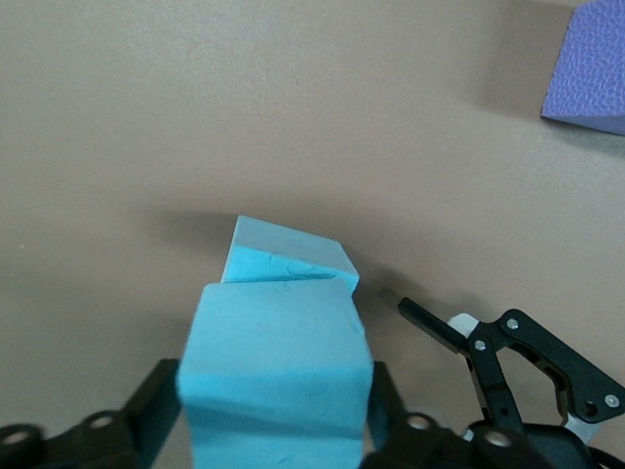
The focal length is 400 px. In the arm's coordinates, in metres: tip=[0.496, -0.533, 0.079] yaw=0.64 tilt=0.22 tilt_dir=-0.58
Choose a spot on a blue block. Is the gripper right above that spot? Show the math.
Blue block: at (587, 86)
Spot straight below the gripper: (273, 376)
Offset right in the image ≈ 0.166 m
Offset up in the image ≈ 0.114 m
Image right, in the arm's axes = (cos(yaw), sin(yaw)) = (cos(0.64), sin(0.64)) = (0.802, 0.597)
Image up, in the arm's axes = (-sin(yaw), cos(yaw)) = (-0.597, 0.802)
Move = offset right × image right + offset up × image up = 0.166 × (0.802, 0.597) + 0.114 × (-0.597, 0.802) = (0.065, 0.191) m
New position = tip + move = (0.496, -0.533) + (0.065, 0.191) = (0.561, -0.342) m
Distance to move = √(0.065² + 0.191²) = 0.202 m
Lined up (within 0.02 m)? 0.202 ≥ 0.02, so no
